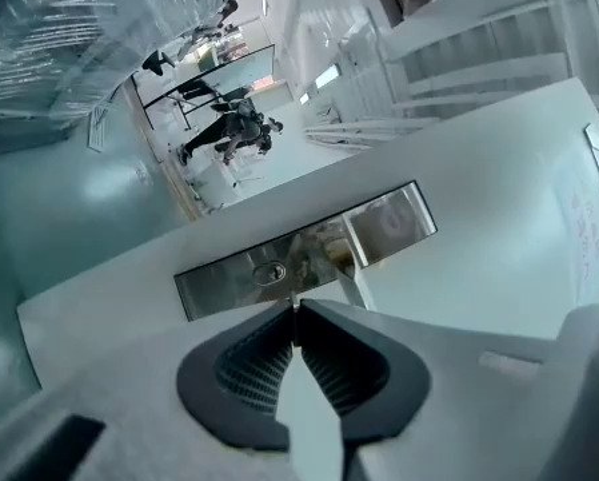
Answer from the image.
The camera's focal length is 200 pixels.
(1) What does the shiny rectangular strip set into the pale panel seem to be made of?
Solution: It seems to be made of polished metal.
(2) Estimate the camera's range to the spot at <231, 277>.
Solution: 0.228 meters
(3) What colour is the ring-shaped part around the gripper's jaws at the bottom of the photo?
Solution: Black
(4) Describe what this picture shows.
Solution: A gripper is held near a pale panel with a shiny rectangular strip set into it, with a tilted view of a room and a person in dark clothing in the background.
